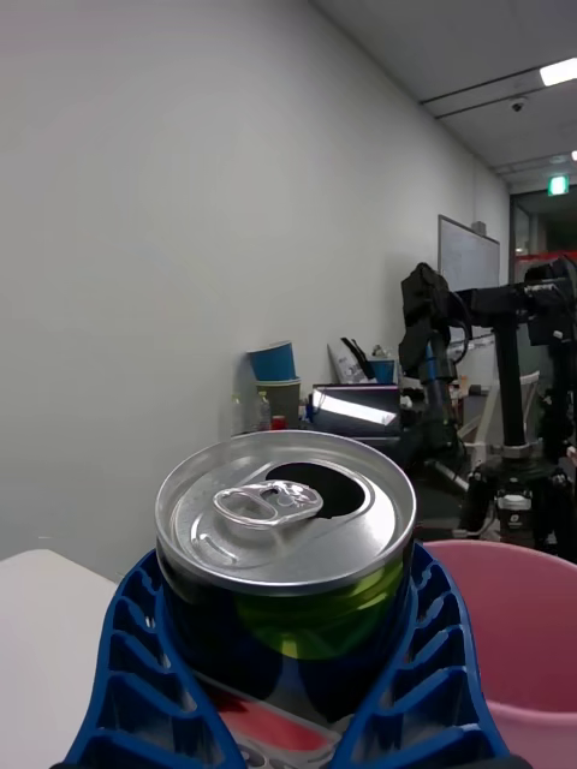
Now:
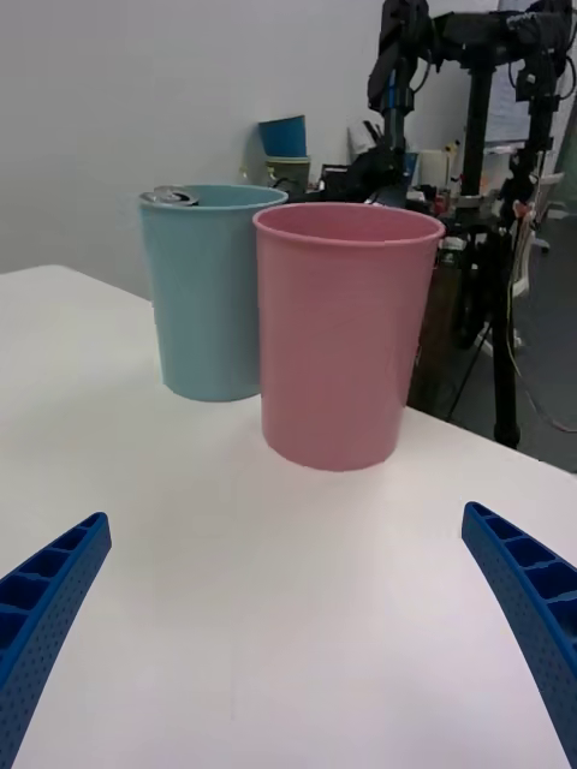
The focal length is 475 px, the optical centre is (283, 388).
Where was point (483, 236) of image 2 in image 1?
[541, 486]
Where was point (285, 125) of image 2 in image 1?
[274, 353]
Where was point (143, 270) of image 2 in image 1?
[136, 511]
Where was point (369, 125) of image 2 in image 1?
[347, 341]
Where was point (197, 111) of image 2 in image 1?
[190, 350]
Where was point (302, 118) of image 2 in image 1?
[289, 345]
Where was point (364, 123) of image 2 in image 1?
[342, 339]
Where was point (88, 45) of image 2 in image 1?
[89, 308]
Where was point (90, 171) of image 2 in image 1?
[84, 418]
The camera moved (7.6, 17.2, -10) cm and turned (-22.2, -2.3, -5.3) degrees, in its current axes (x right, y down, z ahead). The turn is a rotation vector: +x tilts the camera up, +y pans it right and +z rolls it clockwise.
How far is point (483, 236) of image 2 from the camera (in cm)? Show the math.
Same point in image 1: (541, 486)
Lens distortion: small
Corrected for the turn = (541, 486) rotated by (22.2, 2.3, 5.3) degrees = (561, 325)
Parallax in y = 325 − 236 = 89 px
Pixels from centre = 325 − 388 = -63 px
Depth = (focal length × move down − pixels from centre × move ahead) / parallax = (475 × 17.2 − (-63) × (-10)) / 89 = (8170 − 630) / 89 = 7540 / 89 = 84.7 cm
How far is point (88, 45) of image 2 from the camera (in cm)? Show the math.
Same point in image 1: (89, 308)
Lens distortion: too large to triangulate
Depth by eye ≈ 135.3 cm
